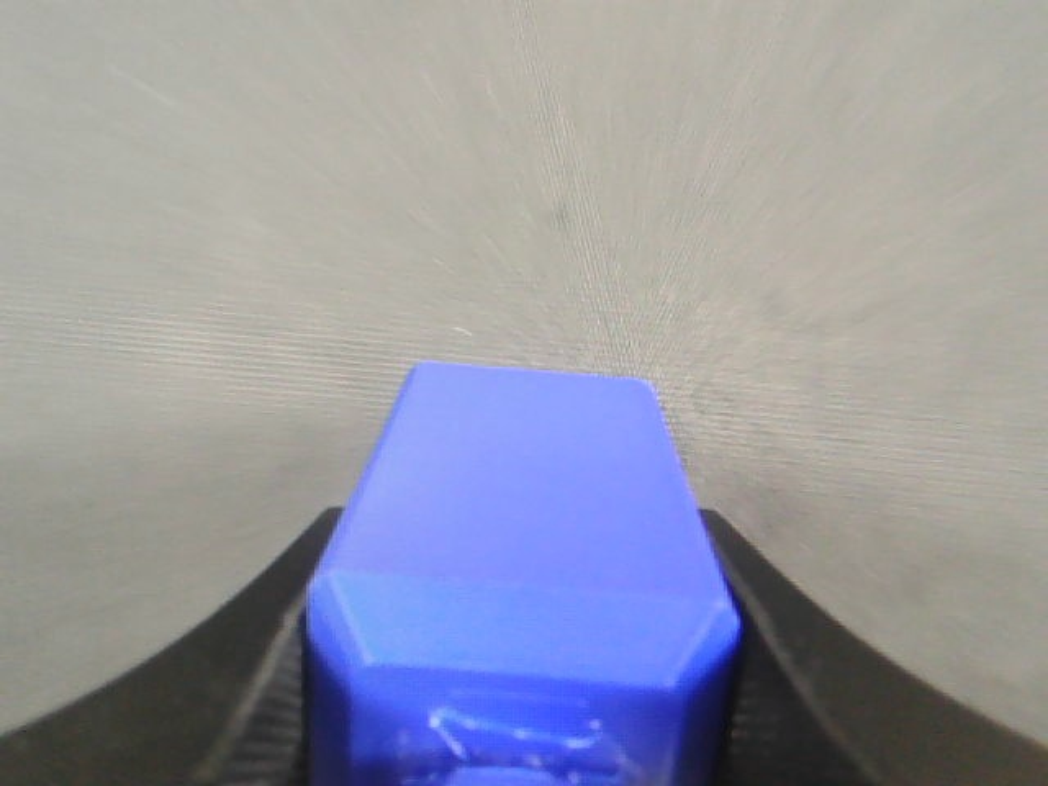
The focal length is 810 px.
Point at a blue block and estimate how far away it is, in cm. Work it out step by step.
Pixel: (521, 621)
Opposite edges: (316, 574), (721, 574)
Apparent size = 721 - 316 = 405 px
Physical size: about 4.3 cm
Distance = focal length * physical size / apparent size = 810 * 4.3 / 405 = 8.6 cm
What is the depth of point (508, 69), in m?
0.291
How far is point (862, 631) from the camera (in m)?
0.297
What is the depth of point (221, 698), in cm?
6.9
